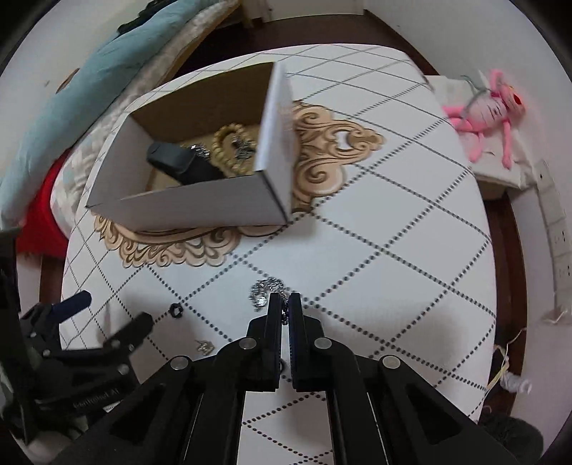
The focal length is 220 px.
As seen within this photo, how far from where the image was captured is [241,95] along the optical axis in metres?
0.17

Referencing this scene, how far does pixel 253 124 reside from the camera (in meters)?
0.20

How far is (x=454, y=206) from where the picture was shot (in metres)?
0.14

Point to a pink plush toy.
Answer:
(490, 107)

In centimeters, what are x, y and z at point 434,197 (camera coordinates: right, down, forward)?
(12.2, -3.7, 14.6)

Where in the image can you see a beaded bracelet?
(225,140)

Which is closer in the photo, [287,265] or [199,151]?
[287,265]

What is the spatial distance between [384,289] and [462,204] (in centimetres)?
10.4

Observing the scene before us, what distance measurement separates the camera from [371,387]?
63 mm

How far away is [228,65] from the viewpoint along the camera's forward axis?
26.4 cm

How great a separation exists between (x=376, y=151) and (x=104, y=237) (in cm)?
32.3

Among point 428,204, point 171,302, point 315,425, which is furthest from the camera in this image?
point 171,302

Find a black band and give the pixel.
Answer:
(179, 163)

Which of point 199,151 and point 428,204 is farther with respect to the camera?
point 199,151

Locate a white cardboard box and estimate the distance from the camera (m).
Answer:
(200, 204), 0.135 m

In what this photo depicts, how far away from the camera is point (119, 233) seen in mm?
207

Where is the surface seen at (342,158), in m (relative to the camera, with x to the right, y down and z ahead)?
(0.049, -0.072, 0.172)

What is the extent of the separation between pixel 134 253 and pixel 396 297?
0.24 metres

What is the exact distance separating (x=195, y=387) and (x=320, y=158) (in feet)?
0.59

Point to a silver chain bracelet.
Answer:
(265, 290)

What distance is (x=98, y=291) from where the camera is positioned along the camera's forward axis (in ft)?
0.63

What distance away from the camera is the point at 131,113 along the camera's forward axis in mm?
165
